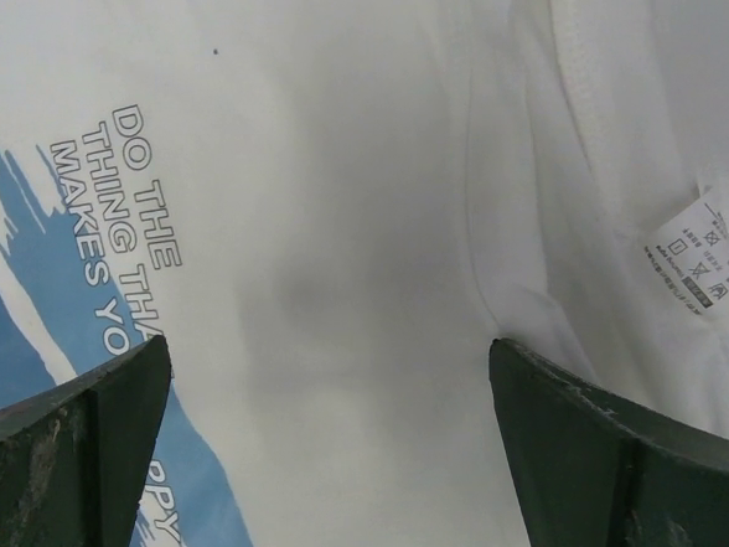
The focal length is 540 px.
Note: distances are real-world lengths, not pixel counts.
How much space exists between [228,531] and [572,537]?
0.435 feet

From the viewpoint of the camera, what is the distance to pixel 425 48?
155mm

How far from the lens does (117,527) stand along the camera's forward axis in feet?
0.36

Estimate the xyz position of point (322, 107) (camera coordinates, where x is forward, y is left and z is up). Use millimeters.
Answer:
(167, 13, 52)

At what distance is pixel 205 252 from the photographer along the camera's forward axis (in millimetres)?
185

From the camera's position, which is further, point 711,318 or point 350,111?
point 350,111

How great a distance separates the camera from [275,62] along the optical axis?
17.1 cm

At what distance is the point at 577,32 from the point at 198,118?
4.72 inches

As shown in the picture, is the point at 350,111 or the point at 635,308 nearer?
the point at 635,308

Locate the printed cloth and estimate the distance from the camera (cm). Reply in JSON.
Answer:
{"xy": [66, 285], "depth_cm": 20.8}

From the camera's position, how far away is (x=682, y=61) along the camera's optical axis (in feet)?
0.44

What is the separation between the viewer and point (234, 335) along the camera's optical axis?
0.18 metres

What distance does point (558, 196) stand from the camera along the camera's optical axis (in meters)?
0.14

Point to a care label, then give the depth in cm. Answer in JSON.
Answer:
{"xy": [698, 258], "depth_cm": 13.5}

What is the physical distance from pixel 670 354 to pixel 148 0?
0.656ft

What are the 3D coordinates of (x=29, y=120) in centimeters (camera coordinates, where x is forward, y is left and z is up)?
(21.0, 13.6, 6.2)

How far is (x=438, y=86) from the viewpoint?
15.4 centimetres

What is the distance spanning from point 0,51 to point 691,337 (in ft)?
0.88

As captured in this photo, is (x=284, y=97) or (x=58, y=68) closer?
(x=284, y=97)
